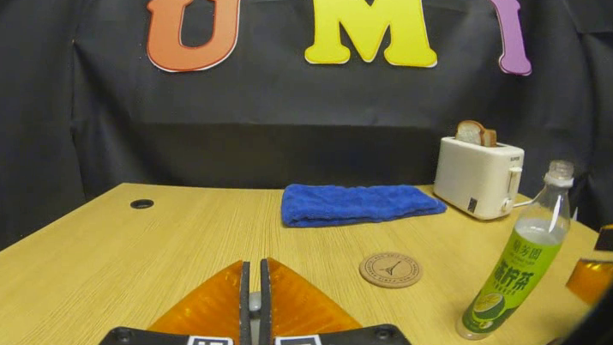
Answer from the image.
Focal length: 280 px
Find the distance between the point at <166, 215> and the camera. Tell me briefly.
Around 0.471 meters.
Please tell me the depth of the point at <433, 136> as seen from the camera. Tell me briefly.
Roughly 0.613 meters.
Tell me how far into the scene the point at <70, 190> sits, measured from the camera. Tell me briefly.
Somewhere near 0.587 meters.
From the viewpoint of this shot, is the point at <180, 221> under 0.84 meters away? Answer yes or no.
yes
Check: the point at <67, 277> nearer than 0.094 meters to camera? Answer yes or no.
no
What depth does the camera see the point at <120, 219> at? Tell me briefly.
0.424 meters from the camera.
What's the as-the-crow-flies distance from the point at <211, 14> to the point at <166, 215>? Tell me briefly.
Around 0.576 meters.
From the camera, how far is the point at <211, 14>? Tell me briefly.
The point at <211, 14> sits about 0.567 meters away.
